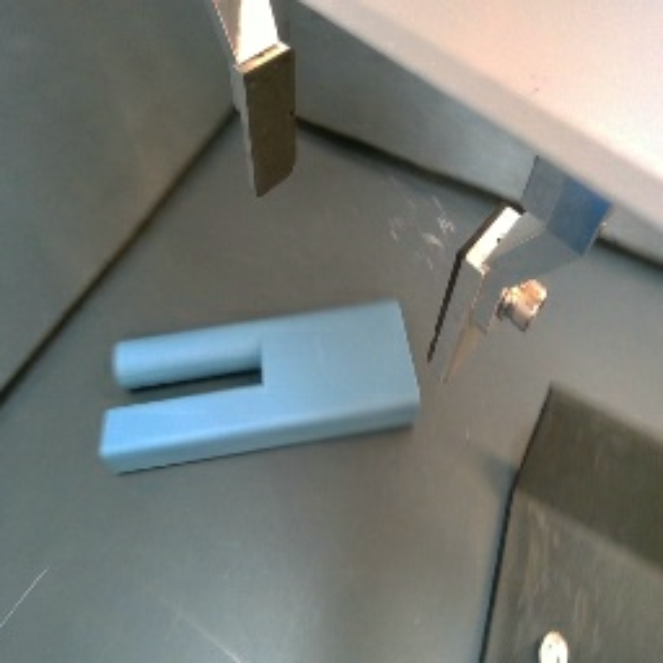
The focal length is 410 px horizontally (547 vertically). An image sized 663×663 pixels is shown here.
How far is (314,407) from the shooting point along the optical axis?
0.633ft

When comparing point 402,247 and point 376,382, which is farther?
point 402,247

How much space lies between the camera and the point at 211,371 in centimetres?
21.2

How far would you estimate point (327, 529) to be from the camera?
0.187 m

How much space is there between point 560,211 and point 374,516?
0.134 m

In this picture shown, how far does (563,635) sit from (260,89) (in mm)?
202

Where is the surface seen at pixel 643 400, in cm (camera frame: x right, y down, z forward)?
(17.1, 2.7, 21.5)

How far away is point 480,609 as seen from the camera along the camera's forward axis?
0.564 feet

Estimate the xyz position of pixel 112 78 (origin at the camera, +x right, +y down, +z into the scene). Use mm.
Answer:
(-136, -123, 258)

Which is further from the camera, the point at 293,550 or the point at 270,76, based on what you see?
the point at 293,550

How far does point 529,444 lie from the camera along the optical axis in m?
0.185

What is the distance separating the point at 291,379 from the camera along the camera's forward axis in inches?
7.86

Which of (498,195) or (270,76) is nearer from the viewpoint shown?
(270,76)

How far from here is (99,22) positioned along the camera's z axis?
0.254 metres

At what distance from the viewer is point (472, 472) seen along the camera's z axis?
199mm

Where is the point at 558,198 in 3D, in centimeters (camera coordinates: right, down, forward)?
(5.3, -2.3, 9.0)

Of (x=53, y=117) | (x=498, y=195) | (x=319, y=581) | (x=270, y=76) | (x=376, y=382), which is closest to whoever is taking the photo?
(x=270, y=76)

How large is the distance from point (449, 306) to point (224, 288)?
0.161m

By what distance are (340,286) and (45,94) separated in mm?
191

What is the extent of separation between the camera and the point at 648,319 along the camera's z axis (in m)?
0.238

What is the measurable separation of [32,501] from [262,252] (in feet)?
0.521

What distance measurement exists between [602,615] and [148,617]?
189 mm

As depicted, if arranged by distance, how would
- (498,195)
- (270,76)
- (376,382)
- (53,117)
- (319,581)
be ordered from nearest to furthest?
1. (270,76)
2. (319,581)
3. (376,382)
4. (53,117)
5. (498,195)
